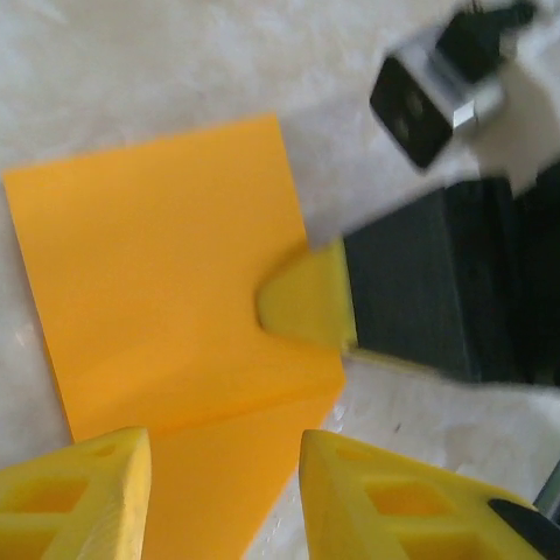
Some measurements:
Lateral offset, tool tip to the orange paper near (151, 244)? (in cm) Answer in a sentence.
The side-to-side move that centers the gripper on the orange paper near (151, 244) is 3 cm left.
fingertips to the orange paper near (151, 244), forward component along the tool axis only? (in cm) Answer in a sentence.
For the fingertips to be even with the orange paper near (151, 244), the arm must advance 8 cm.
